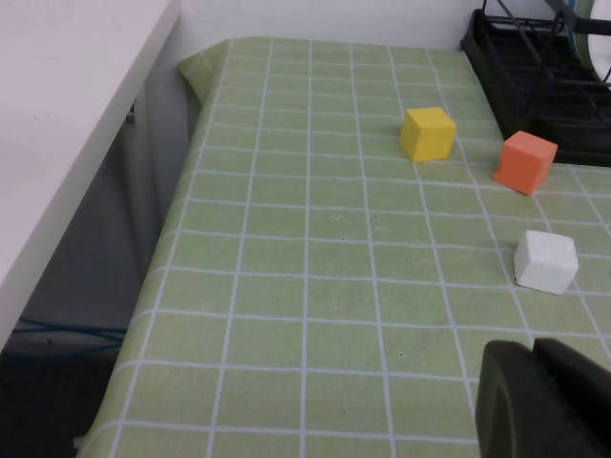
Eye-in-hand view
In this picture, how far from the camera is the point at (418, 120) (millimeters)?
542 mm.
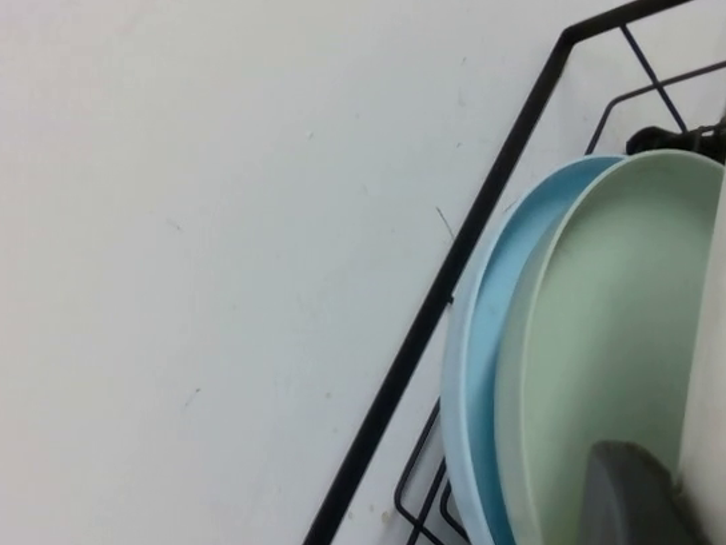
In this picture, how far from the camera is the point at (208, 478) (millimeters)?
366 mm.
